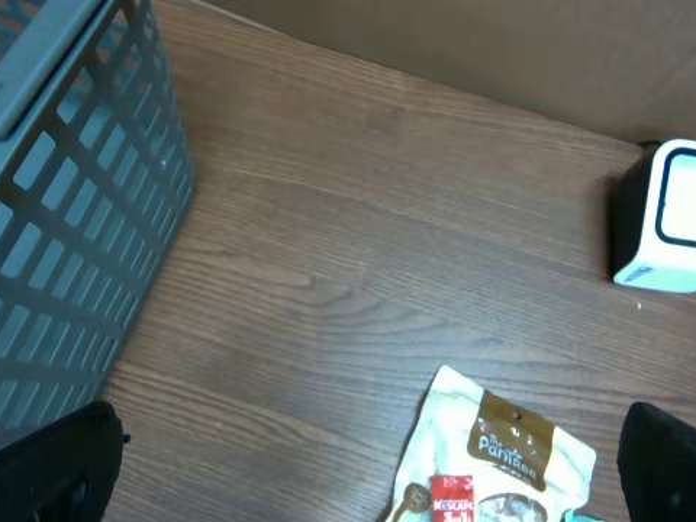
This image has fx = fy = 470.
Please compute the straight-line distance between point (338, 274) and point (205, 238).
Options: 10 inches | 18 inches | 5 inches | 35 inches
5 inches
How far off is point (592, 52) from whoever took this picture?
Options: 34 inches | 17 inches
17 inches
Estimate the true distance between point (486, 398) and point (102, 290).
Options: 21 inches | 12 inches | 36 inches
12 inches
